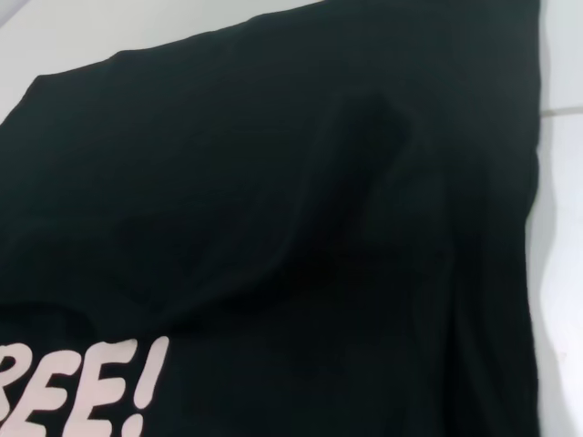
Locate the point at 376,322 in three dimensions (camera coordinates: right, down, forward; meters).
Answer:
(0.036, 0.046, 0.249)

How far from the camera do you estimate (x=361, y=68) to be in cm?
39.6

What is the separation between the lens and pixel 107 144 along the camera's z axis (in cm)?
46.1

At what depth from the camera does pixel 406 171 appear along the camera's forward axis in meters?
0.30

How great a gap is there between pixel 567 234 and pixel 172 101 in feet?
1.10

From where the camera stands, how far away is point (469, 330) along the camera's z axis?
0.752 feet

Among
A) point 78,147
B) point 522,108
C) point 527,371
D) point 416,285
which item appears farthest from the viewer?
point 78,147

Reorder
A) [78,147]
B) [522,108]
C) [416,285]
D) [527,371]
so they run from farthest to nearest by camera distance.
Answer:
[78,147], [522,108], [416,285], [527,371]

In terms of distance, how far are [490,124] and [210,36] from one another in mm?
319

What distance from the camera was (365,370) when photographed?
23.4 centimetres

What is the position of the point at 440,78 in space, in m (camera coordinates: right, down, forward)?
(0.091, -0.090, 0.352)

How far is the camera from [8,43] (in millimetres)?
797

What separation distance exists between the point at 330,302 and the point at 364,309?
0.061 ft

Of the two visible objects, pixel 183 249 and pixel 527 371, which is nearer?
pixel 527 371

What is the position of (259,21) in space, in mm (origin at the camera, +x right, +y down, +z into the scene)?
(-35, -184, 512)

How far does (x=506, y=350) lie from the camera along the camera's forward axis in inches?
8.64

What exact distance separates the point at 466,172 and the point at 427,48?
13.0 cm

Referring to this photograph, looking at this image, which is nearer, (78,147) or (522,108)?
(522,108)

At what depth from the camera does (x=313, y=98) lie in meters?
0.39

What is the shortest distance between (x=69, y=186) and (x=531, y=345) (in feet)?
1.17

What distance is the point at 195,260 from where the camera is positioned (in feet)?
1.05

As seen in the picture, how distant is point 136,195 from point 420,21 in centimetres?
24.1

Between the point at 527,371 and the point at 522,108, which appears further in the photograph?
the point at 522,108
